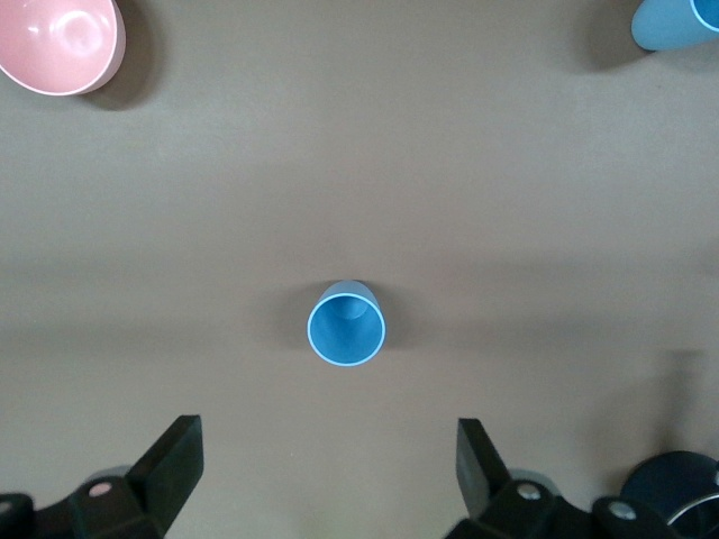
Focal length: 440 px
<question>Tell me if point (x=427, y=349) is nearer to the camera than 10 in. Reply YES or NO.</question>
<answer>NO</answer>
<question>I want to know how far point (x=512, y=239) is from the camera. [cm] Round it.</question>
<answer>Somewhere near 52 cm.</answer>
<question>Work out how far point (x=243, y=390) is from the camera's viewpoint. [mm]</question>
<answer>Roughly 569 mm from the viewpoint.</answer>
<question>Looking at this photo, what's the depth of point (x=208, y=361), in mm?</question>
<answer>Around 560 mm.</answer>
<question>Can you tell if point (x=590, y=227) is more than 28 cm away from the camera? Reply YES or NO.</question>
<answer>YES</answer>
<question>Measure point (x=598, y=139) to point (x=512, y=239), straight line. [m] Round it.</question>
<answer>About 0.15 m apart.</answer>
